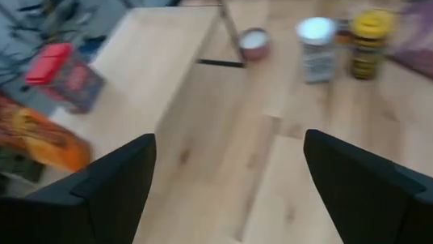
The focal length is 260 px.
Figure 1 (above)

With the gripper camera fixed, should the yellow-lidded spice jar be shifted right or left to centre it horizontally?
left
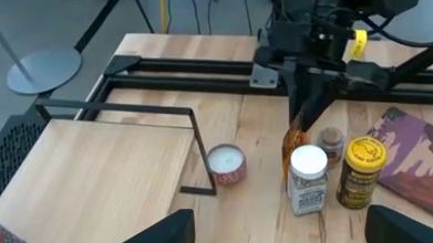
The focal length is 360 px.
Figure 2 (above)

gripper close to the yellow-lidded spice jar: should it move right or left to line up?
right
